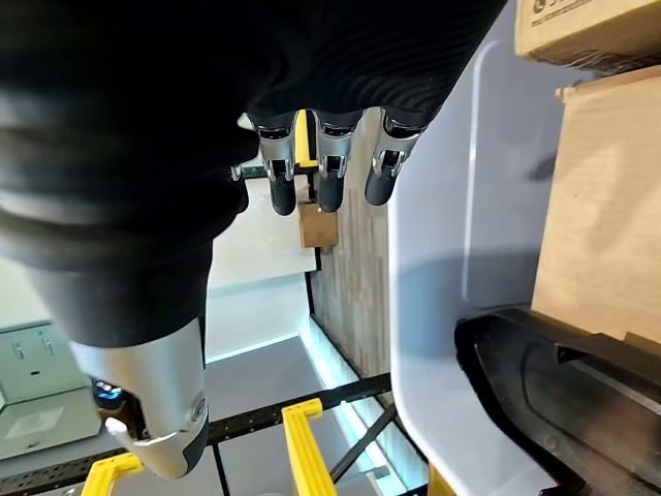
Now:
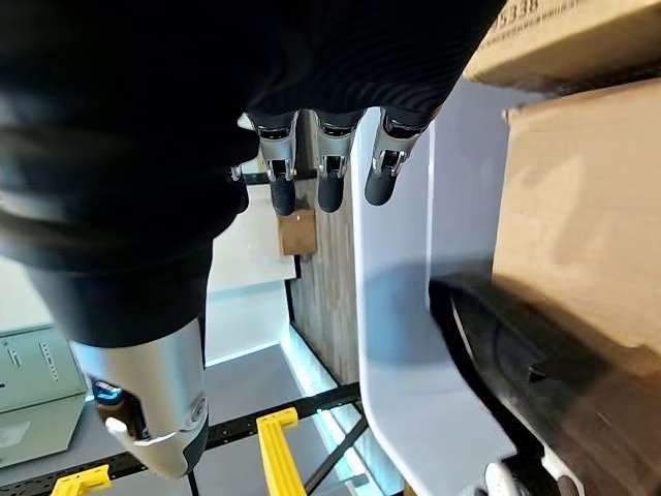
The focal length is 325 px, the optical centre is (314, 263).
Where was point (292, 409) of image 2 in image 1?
[317, 400]
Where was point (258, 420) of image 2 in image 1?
[283, 409]
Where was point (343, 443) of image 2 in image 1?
[366, 436]
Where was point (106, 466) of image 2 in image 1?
hidden
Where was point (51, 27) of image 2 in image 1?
on the gripper
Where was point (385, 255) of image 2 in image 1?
[422, 245]
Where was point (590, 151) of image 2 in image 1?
[655, 131]
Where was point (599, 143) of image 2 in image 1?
out of view
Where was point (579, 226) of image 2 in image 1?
[641, 213]
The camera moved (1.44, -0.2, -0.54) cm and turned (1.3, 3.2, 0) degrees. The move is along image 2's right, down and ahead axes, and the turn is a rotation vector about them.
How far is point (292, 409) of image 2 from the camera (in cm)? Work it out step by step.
Match in image 1: (317, 400)
Lens distortion: small
Corrected for the turn = (317, 400) rotated by (-1.3, -3.2, 0) degrees = (299, 409)
Shift in x = 299 - 292 = 7 px, too small to triangulate
Estimated depth: about 70.4 cm
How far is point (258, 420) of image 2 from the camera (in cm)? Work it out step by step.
Match in image 1: (283, 409)
Lens distortion: small
Corrected for the turn = (283, 409) rotated by (-1.3, -3.2, 0) degrees = (264, 419)
Shift in x = 264 - 258 = 6 px, too small to triangulate
Estimated depth: about 67.7 cm
